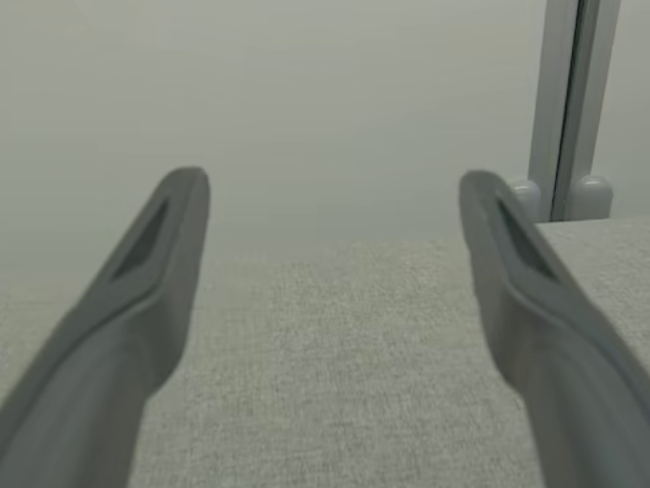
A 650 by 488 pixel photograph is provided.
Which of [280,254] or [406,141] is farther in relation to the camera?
[406,141]

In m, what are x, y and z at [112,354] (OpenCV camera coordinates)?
(-0.023, 0.012, 0.075)

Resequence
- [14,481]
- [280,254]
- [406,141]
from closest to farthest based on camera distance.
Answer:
[14,481]
[280,254]
[406,141]

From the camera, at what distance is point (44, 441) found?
6.7 centimetres

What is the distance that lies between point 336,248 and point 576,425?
0.820 ft

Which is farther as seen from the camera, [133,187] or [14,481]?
[133,187]

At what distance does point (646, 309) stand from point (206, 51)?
400 mm

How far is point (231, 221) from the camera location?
0.620m

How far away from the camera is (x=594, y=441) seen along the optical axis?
0.212 ft

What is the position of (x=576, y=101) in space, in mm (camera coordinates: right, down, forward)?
(234, -131, 592)

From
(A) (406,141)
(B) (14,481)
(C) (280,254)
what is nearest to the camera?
(B) (14,481)

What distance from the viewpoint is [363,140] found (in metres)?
0.586

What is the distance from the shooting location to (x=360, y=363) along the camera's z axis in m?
0.242

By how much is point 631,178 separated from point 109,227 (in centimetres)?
50.1

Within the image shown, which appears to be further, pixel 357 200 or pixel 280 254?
pixel 357 200

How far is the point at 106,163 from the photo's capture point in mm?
581

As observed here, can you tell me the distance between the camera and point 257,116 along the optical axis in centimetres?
56.7

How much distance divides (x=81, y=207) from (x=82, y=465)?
57.1 centimetres

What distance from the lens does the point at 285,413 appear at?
0.224 meters

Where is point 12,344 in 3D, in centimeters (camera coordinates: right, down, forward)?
(-12.1, 3.8, 26.7)

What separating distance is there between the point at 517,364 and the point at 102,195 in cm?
56.6

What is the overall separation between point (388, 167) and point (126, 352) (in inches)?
21.21

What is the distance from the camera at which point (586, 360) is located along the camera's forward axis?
0.231 feet
